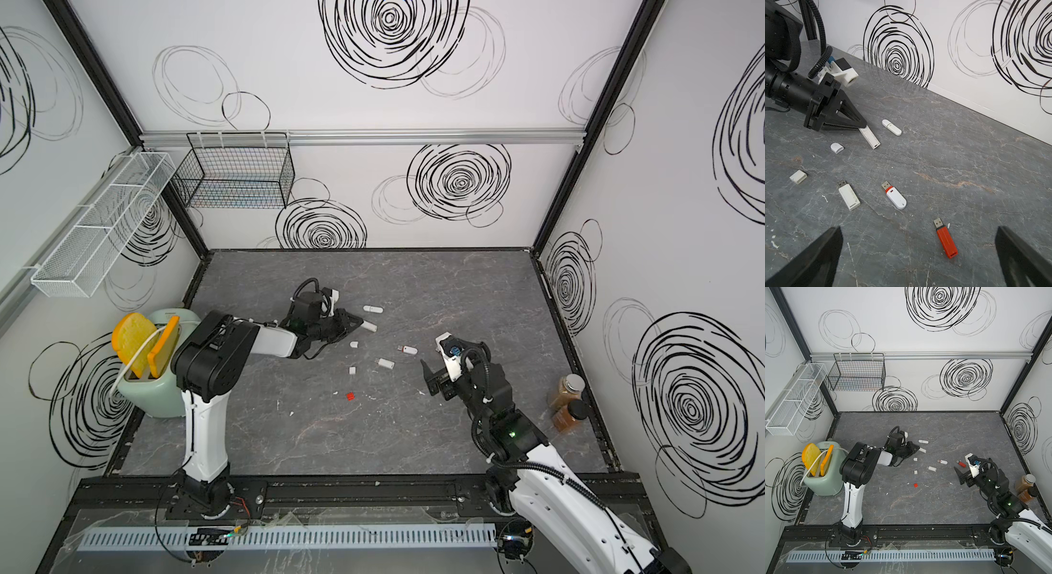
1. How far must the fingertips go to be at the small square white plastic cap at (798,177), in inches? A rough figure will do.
10 inches
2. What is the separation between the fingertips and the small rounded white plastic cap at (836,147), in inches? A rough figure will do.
11 inches
